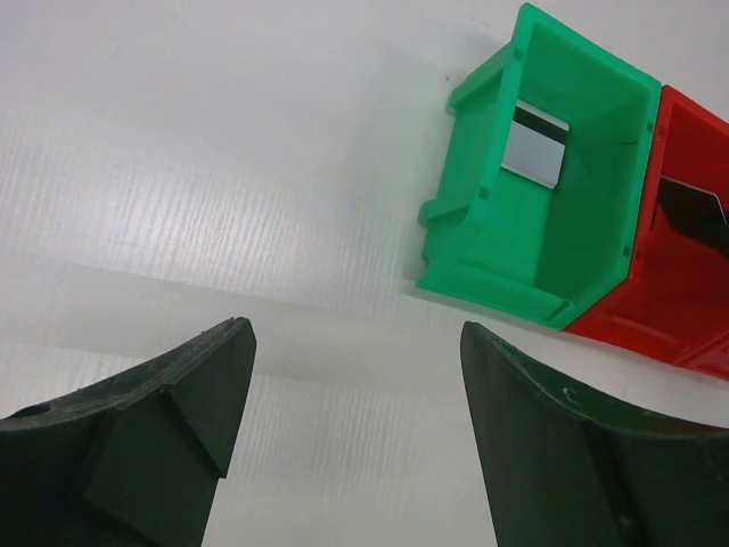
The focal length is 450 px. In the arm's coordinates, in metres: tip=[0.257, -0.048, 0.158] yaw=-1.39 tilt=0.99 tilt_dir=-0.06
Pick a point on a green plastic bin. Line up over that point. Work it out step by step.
Green plastic bin: pixel (519, 247)
Going straight down, the gripper lands at: (286, 314)
Gap right in the image: about 0.182 m
Gap up in the image: about 0.051 m
Image right, in the arm's axes = (cos(yaw), sin(yaw)) = (cos(-1.39), sin(-1.39)) = (0.180, -0.984)
Image up, in the arm's axes = (-sin(yaw), cos(yaw)) = (0.984, 0.180)
Move = gap right * image right + gap up * image up = 0.182 * (0.180, -0.984) + 0.051 * (0.984, 0.180) = (0.083, -0.170) m
Target = tip + move = (0.257, -0.048) + (0.083, -0.170) = (0.340, -0.218) m
Length of the move = sqrt(0.083^2 + (-0.170)^2) = 0.189 m
Lined up before the move (within 0.02 m)? 0.189 >= 0.02, so no
